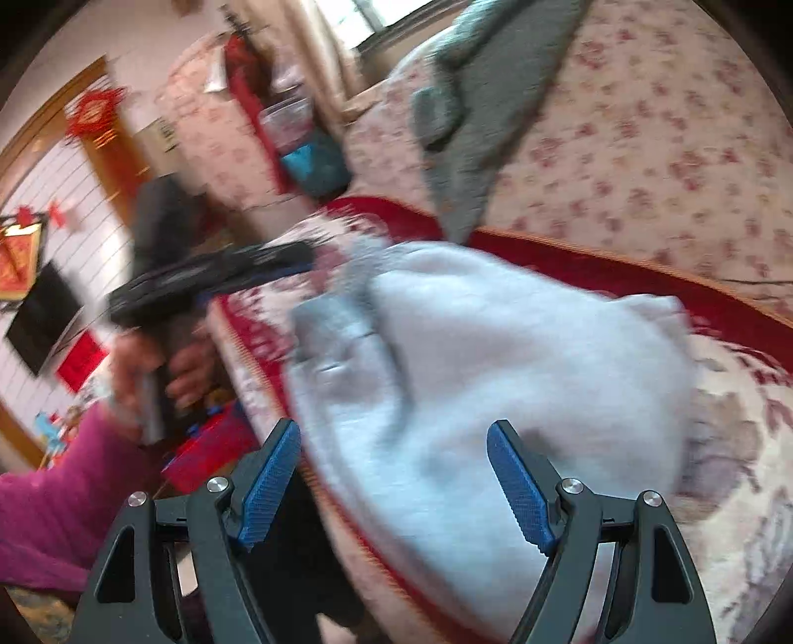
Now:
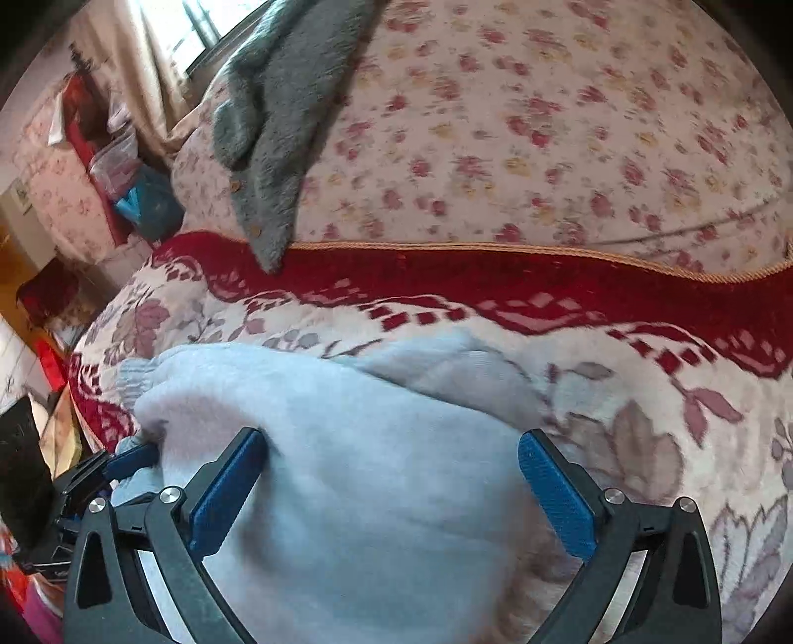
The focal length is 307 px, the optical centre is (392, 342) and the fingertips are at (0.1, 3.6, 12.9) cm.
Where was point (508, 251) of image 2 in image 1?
[660, 271]
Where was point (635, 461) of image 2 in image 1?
[733, 429]
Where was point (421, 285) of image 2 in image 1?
[594, 283]
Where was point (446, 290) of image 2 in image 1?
[614, 290]
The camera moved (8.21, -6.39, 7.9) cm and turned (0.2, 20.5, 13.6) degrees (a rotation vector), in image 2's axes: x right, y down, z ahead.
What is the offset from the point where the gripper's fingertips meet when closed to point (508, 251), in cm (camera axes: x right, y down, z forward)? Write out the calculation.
In image 1: (660, 271)
Lens distortion: too large to triangulate
Estimated depth ≈ 31.7 cm
Right of the camera ≈ 13.1 cm
Down from the camera ≈ -10.2 cm
From the fingertips = (right, down, depth) - fingertips = (13.1, -10.2, 31.7) - (0.1, 3.6, 12.9) = (13.0, -13.8, 18.8) cm
Between the fingers? no
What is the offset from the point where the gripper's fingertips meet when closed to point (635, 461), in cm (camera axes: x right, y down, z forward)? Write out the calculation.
In image 1: (733, 429)
Lens distortion: too large to triangulate
Estimated depth ≈ 13.5 cm
Right of the camera ≈ 15.2 cm
Down from the camera ≈ 7.5 cm
From the fingertips = (right, down, depth) - fingertips = (15.2, 7.5, 13.5) - (0.1, 3.6, 12.9) = (15.1, 3.9, 0.6) cm
Between the fingers? no
